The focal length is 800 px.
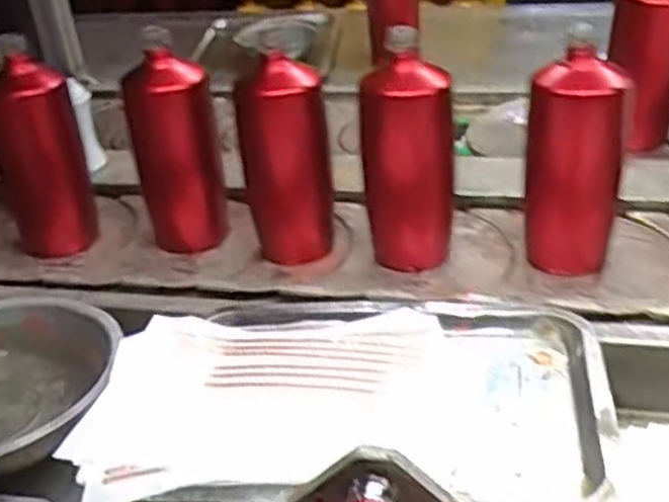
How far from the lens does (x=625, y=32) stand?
872 millimetres

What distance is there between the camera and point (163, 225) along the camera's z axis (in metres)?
0.776

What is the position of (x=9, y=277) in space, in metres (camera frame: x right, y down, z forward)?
(-0.319, 0.026, 0.787)

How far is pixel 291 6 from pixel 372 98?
1199mm

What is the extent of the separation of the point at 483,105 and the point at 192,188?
442 mm

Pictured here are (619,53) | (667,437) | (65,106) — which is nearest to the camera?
(667,437)

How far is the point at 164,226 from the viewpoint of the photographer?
77.6cm

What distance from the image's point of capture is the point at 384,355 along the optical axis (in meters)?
0.601

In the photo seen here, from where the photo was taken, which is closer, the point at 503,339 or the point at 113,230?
the point at 503,339

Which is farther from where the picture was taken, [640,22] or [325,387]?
[640,22]

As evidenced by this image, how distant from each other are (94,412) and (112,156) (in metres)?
0.511

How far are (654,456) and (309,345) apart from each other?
0.250 m

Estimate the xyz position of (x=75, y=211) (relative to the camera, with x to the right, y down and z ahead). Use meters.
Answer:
(-0.265, -0.041, 0.819)

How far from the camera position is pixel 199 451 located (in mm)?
514

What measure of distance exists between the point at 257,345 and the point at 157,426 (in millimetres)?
113

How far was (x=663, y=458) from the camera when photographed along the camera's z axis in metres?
0.509

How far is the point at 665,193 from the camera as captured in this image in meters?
0.789

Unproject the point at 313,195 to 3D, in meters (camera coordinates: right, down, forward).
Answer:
(-0.020, -0.051, 0.744)

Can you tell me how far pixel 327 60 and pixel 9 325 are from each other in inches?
31.83

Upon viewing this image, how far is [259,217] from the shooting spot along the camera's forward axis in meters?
0.736

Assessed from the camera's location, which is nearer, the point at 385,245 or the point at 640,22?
the point at 385,245

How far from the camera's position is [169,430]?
0.517 m

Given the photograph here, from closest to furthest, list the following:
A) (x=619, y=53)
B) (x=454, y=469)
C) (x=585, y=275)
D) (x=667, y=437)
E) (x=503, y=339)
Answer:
(x=454, y=469) → (x=667, y=437) → (x=503, y=339) → (x=585, y=275) → (x=619, y=53)
